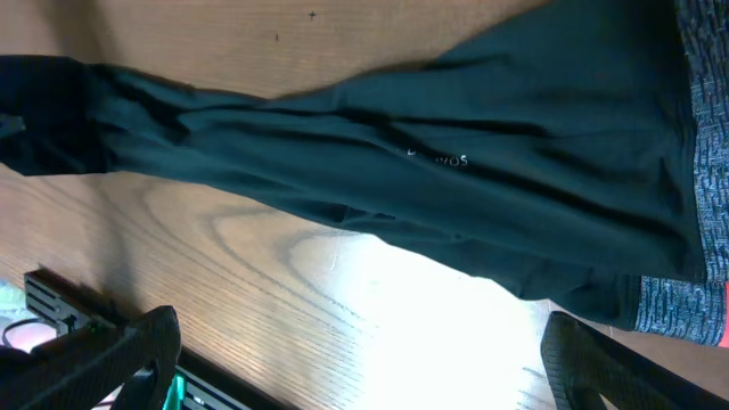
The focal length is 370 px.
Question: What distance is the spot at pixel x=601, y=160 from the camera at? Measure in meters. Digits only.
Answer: 0.211

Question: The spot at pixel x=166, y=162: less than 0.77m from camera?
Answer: Yes.

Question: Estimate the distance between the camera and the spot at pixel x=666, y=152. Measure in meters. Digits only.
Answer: 0.196

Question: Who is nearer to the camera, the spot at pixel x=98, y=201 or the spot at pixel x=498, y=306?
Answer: spot at pixel x=498, y=306

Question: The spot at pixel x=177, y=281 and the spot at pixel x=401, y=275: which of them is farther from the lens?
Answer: spot at pixel x=177, y=281

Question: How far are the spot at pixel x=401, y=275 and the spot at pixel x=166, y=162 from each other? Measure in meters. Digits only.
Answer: 0.259

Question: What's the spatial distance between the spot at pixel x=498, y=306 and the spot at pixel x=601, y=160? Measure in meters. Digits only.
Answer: 0.118

